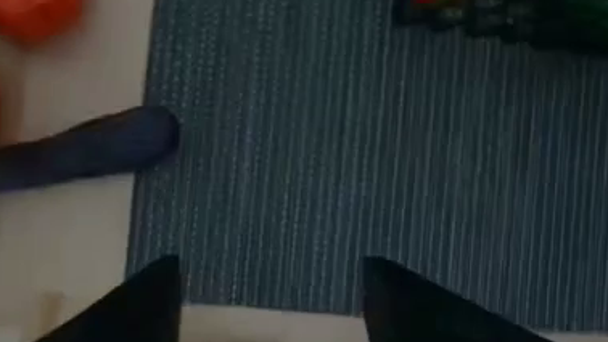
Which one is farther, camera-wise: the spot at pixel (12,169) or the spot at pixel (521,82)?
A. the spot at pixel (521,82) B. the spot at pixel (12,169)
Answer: A
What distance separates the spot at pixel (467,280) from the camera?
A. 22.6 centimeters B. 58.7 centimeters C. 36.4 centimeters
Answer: C
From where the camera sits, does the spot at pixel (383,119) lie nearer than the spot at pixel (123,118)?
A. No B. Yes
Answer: A
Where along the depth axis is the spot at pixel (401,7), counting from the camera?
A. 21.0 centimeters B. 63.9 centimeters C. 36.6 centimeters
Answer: C
